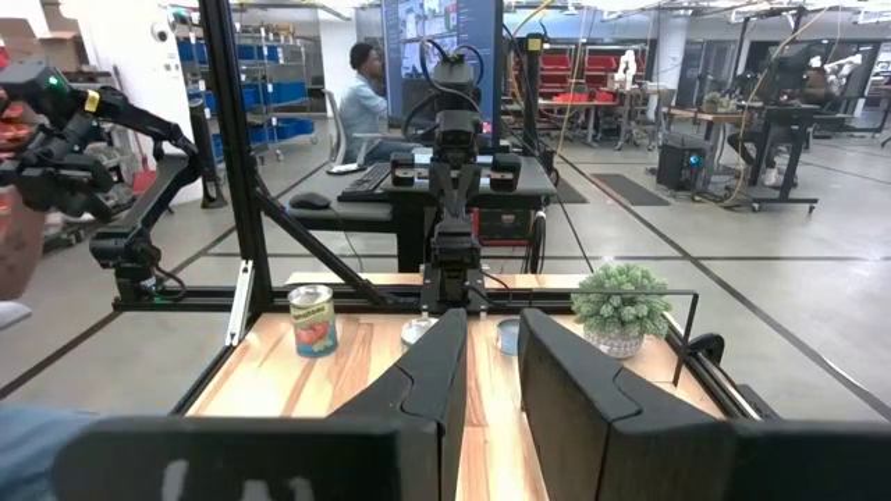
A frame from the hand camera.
<question>Could you tell me the width of the can located at (311, 298)? Answer in cm. Roughly is fine.</question>
<answer>roughly 6 cm</answer>
<question>I want to know how far the can located at (311, 298) is from the camera. Answer in cm. Roughly is fine.</question>
<answer>roughly 73 cm</answer>
<question>What is the real-world size of the can located at (311, 298) at its longest? Answer in cm. Roughly is fine.</question>
<answer>roughly 12 cm</answer>
